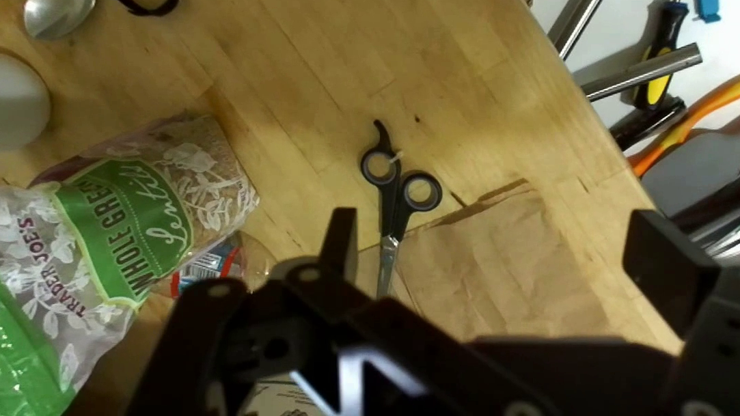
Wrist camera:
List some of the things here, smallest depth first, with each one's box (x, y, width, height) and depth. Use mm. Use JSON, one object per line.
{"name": "brown paper bag", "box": [357, 182, 255, 158], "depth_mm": 354}
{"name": "black scissors", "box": [361, 120, 81, 177], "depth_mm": 359}
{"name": "clear plastic bottle", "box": [152, 232, 124, 67], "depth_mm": 384}
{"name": "metal tube", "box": [581, 43, 121, 59], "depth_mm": 412}

